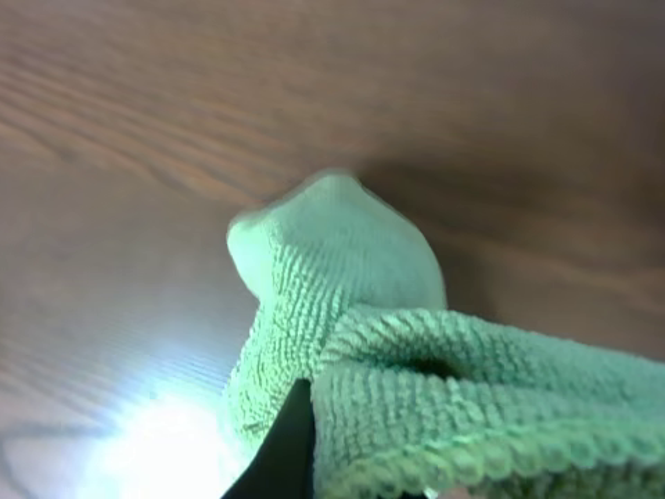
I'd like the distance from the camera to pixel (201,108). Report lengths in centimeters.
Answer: roughly 34.6 cm
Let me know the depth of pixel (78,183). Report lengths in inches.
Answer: roughly 13.6 in
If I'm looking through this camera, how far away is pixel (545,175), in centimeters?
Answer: roughly 31.8 cm
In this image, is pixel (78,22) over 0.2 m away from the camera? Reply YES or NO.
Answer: YES
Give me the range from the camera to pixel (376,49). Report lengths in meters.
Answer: roughly 0.340 m
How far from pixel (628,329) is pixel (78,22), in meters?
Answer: roughly 0.478 m
